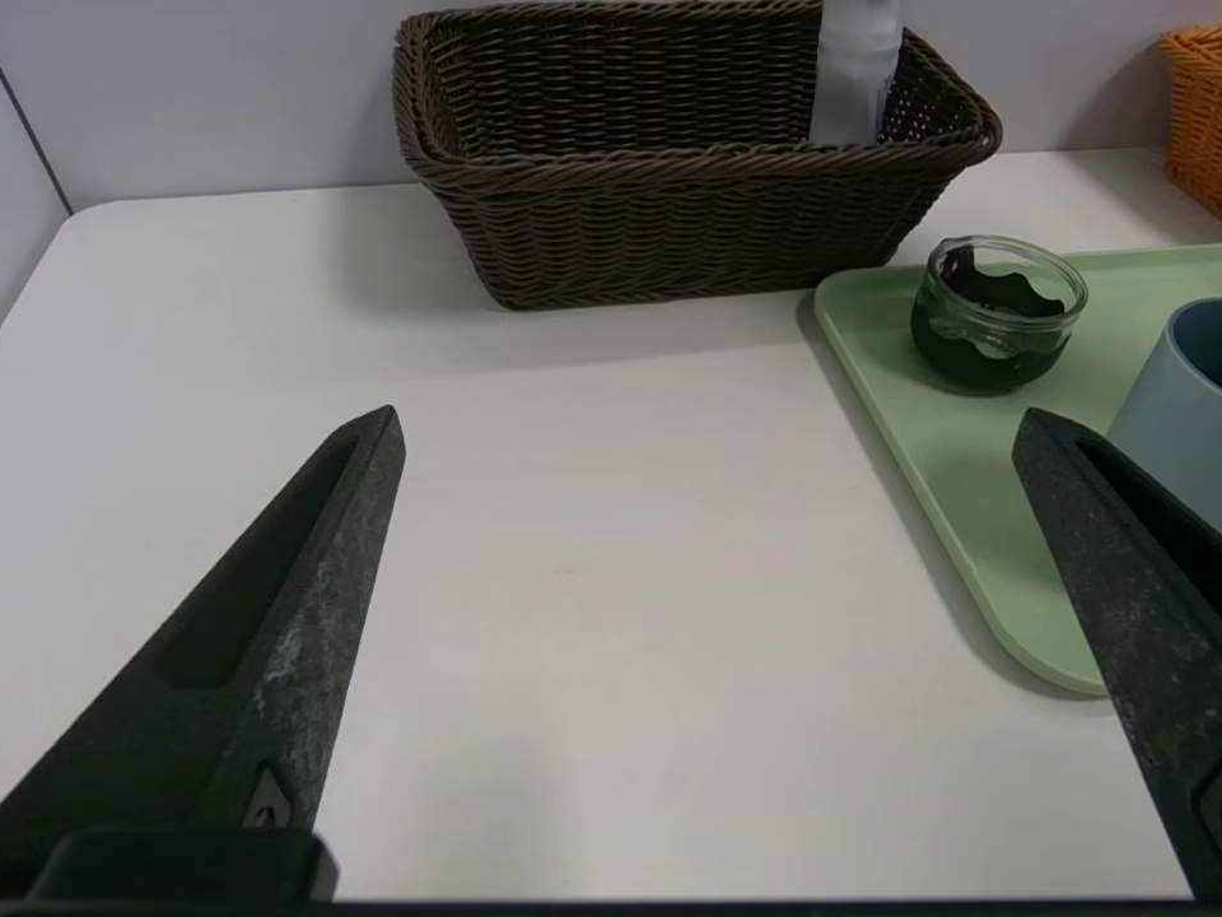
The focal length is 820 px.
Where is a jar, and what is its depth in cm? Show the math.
Location: (1013, 326)
Edges: (921, 282), (1064, 344)
Apparent size = √((1064 − 921)² + (344 − 282)²) = 156 px
Real size ≈ 7.0 cm
Distance = focal length × real size / apparent size = 820 × 7.0 / 156 = 36.8 cm
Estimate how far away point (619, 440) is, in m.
0.376
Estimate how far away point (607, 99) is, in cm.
51.4
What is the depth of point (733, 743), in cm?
27.6
